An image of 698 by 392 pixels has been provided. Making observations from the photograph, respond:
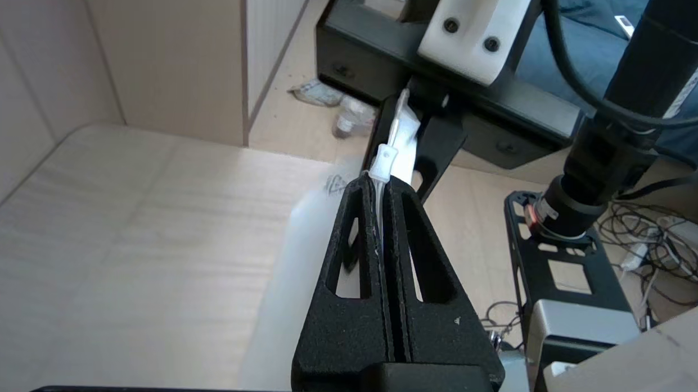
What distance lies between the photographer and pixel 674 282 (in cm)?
142.4

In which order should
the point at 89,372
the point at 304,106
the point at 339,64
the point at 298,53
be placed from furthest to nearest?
the point at 298,53 → the point at 304,106 → the point at 89,372 → the point at 339,64

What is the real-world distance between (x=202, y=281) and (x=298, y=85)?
63.16 inches

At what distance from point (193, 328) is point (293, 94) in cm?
156.8

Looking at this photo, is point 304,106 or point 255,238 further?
point 304,106

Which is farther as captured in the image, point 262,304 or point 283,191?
point 283,191

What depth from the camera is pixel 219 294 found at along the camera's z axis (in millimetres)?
275

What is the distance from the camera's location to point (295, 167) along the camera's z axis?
383mm

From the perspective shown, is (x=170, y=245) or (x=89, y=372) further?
(x=170, y=245)

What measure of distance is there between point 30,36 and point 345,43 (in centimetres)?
29.1

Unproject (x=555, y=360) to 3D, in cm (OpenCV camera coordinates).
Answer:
(26.8, 21.4, 46.8)

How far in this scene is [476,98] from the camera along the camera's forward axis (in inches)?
6.27

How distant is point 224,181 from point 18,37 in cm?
18.9

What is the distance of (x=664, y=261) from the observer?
1.455 metres

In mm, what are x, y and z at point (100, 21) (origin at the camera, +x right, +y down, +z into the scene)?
(-203, -143, 295)

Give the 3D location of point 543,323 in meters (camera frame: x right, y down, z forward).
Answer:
(0.263, 0.173, 0.490)

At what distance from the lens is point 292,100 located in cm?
166.4

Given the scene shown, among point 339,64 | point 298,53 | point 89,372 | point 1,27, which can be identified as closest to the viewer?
point 339,64

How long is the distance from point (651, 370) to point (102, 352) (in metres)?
0.435

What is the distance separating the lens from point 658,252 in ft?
4.845

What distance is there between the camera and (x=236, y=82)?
0.328m

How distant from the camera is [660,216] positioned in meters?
1.622

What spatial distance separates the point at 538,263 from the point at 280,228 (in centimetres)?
42.9
